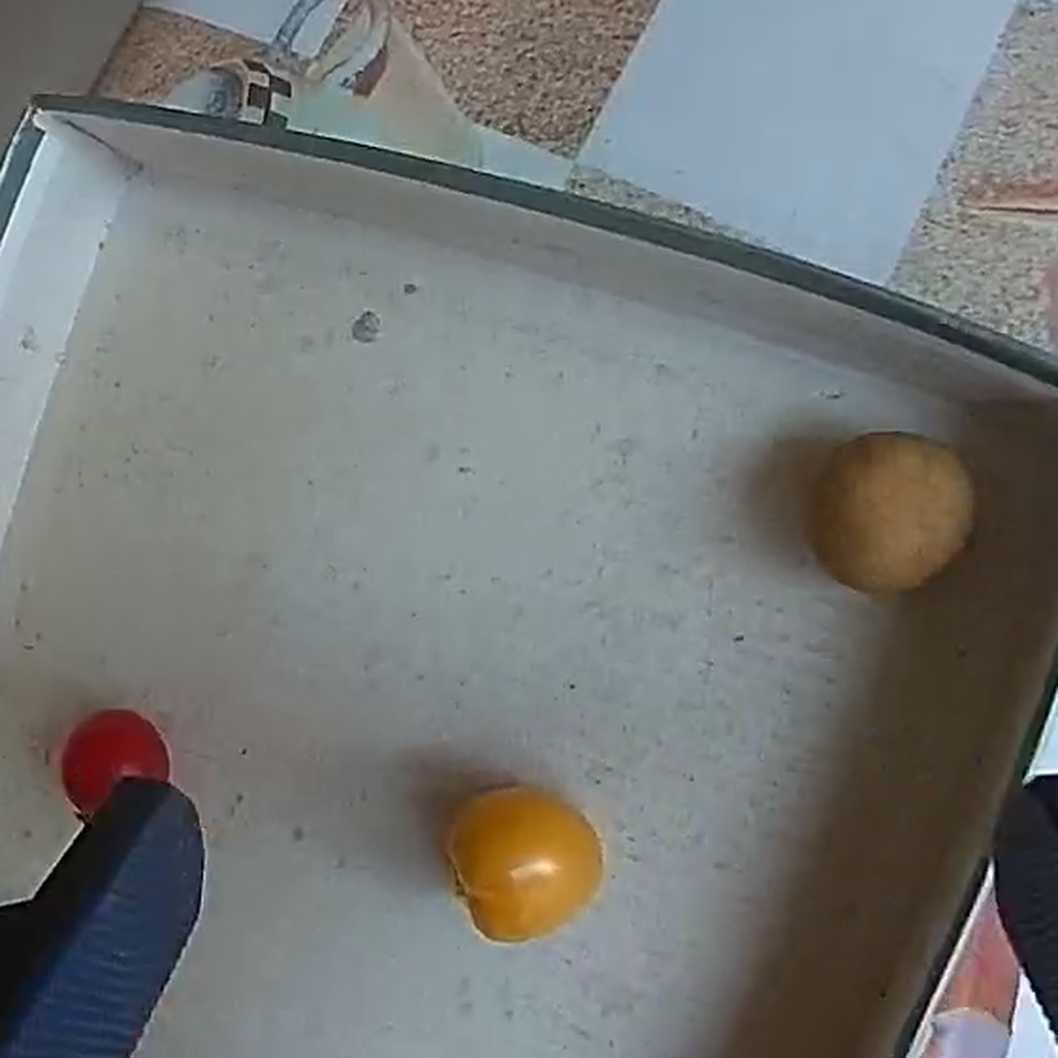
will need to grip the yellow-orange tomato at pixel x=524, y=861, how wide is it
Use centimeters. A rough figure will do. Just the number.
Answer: 2
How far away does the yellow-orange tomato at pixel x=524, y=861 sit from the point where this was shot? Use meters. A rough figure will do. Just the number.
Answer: 0.17
